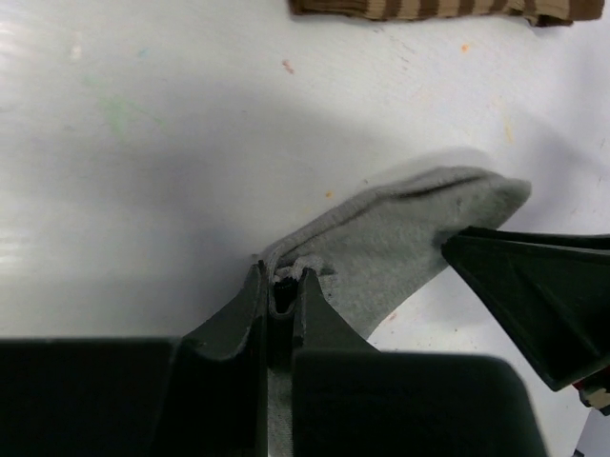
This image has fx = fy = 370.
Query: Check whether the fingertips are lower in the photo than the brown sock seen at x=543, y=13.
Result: yes
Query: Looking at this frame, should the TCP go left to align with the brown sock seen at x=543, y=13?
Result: no
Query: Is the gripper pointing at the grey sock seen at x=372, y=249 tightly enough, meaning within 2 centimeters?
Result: no
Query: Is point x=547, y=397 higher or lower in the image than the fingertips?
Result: lower
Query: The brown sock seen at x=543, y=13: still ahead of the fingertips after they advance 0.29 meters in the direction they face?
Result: no
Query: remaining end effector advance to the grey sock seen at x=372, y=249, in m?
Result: 0.029 meters
